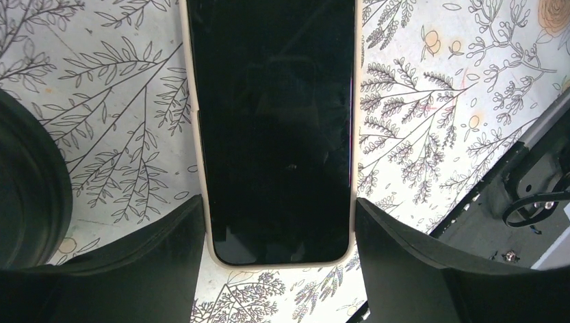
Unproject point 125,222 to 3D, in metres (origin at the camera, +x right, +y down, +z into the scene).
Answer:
(-0.079, 0.030, 0.145)

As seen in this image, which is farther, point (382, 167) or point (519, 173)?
point (519, 173)

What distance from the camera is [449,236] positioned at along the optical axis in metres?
0.224

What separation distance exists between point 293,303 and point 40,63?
18.6cm

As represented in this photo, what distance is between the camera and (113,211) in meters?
0.142

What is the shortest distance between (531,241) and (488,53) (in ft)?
0.583

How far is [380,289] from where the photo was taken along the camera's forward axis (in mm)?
105

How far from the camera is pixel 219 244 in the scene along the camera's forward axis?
14.5 cm

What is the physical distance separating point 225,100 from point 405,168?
128mm

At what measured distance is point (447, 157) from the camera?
0.666 ft

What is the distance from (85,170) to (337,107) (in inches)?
4.63

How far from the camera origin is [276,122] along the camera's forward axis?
13.0 centimetres

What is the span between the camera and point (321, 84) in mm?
127

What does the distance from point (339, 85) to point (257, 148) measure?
0.045 m

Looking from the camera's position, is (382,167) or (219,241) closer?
(219,241)

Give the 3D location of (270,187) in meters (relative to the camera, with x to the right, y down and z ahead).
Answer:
(-0.007, 0.012, 0.138)

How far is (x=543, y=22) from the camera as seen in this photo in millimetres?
198

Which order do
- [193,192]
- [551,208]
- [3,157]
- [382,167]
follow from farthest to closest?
[551,208], [382,167], [193,192], [3,157]

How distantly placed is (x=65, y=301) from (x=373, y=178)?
0.166 meters

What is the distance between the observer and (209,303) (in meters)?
0.173

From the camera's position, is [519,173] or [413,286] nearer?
[413,286]

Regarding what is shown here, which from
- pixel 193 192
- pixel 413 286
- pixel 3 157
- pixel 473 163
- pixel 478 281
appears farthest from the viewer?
pixel 473 163

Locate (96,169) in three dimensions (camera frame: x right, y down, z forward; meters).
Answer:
(-0.087, 0.004, 0.135)
